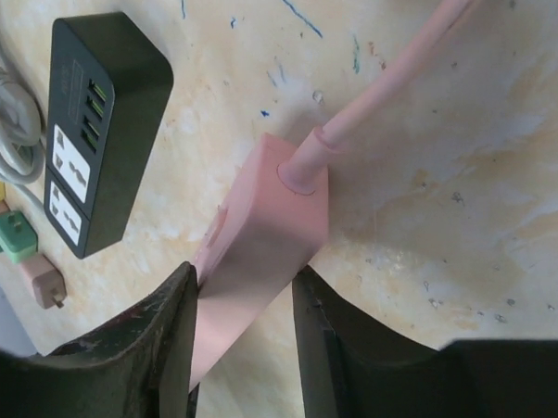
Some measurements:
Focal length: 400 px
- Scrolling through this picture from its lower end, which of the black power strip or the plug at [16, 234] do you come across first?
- The plug.
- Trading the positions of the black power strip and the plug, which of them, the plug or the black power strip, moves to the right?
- The plug.
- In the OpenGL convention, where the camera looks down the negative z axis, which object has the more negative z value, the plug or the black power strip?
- The plug.
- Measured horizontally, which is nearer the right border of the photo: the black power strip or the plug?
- The black power strip.
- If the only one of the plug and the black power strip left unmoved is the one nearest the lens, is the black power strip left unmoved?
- Yes.
